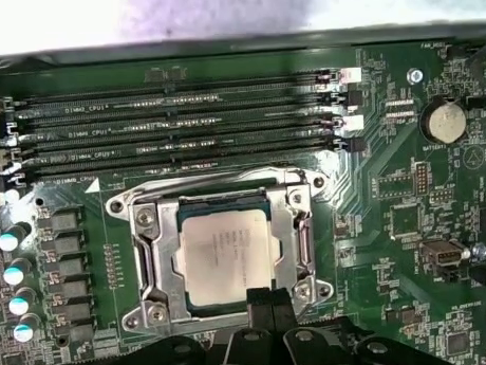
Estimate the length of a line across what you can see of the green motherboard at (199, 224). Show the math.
True size ≈ 13.3 cm
Edges: (194, 57), (204, 342)
Size in pixels = sqrt((204 - 194)^2 + (342 - 57)^2) = 285 px
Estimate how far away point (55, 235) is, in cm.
18.3
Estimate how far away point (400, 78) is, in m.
0.20
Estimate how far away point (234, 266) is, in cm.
19.1
